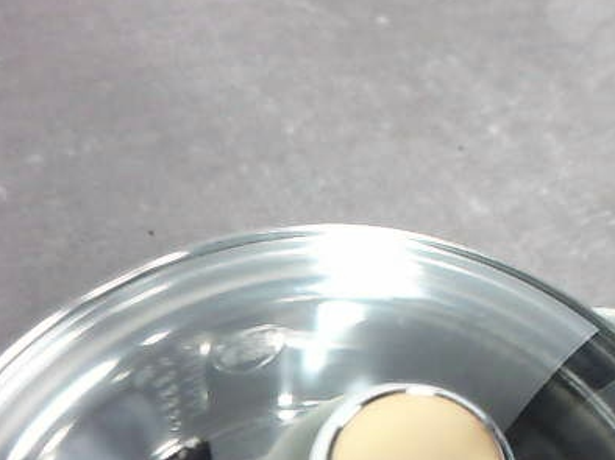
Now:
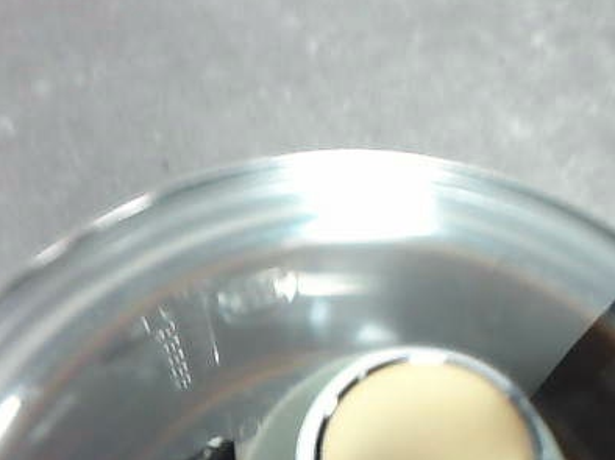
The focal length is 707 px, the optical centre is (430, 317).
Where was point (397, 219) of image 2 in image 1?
[378, 283]
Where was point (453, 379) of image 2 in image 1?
[441, 409]
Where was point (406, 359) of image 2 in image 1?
[404, 390]
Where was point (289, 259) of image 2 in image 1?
[281, 316]
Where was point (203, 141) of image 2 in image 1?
[188, 211]
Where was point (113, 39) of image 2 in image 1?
[103, 117]
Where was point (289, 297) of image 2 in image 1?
[277, 349]
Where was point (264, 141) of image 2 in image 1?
[245, 213]
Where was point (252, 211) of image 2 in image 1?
[252, 274]
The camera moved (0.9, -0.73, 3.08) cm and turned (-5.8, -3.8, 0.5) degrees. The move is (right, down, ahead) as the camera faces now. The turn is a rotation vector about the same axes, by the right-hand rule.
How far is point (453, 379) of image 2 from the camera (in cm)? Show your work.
Match in image 1: (441, 409)
Lens distortion: small
Without the rotation = (441, 409) rotated by (5.8, 3.8, -0.5) degrees = (488, 337)
Shift in y = 337 - 379 = -42 px
Pixels from centre = 337 - 317 = 20 px
Depth = (focal length * move down - pixels from centre * move ahead) / shift = (707 * (-0.73) - 20 * 3.08) / (-42) = (-516.11 - 61.6) / (-42) = -577.71 / (-42) = 13.8 cm
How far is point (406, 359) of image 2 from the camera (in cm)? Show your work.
Match in image 1: (404, 390)
Lens distortion: small
Without the rotation = (404, 390) rotated by (5.8, 3.8, -0.5) degrees = (451, 318)
Shift in x = 451 - 406 = 45 px
Pixels from centre = 451 - 430 = 21 px
Depth = (focal length * move right - pixels from centre * move ahead) / shift = (707 * 0.9 - 21 * 3.08) / 45 = (636.3 - 64.68) / 45 = 571.62 / 45 = 12.7 cm
